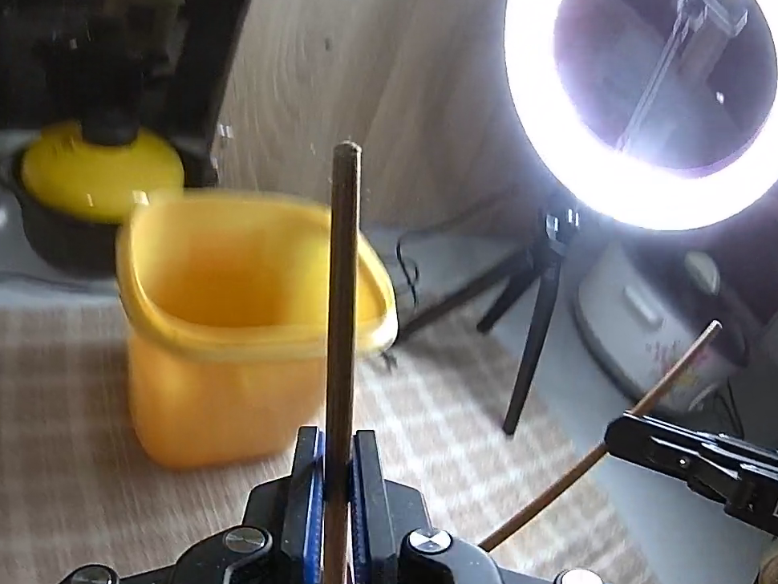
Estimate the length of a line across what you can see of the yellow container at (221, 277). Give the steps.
Real size ~ 16.8 cm
Opposite edges: (219, 464), (224, 191)
Size in the image = sqrt((224 - 219)**2 + (464 - 191)**2) = 273 px
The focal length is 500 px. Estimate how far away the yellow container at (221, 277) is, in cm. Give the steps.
Depth = focal length * real size / size in the image = 500 * 16.8 / 273 = 30.8 cm
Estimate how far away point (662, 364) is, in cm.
50.7
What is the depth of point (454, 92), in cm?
52.9
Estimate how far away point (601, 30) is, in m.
0.257
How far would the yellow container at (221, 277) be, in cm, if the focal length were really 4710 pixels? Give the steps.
Depth = focal length * real size / size in the image = 4710 * 16.8 / 273 = 289.8 cm
